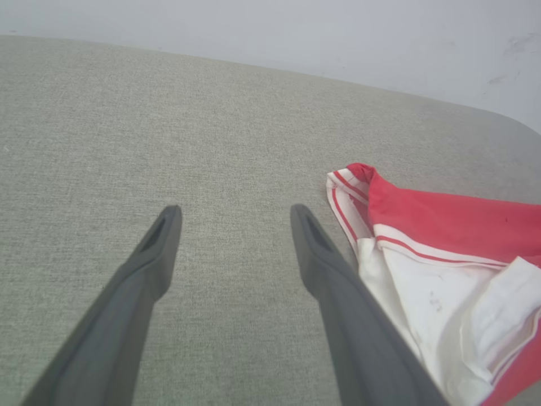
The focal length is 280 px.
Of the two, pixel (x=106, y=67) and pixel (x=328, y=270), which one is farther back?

Pixel (x=106, y=67)

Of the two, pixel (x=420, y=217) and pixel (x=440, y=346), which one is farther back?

Pixel (x=420, y=217)

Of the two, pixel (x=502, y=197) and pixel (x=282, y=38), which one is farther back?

Pixel (x=282, y=38)

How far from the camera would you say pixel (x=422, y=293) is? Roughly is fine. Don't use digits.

Twenty centimetres

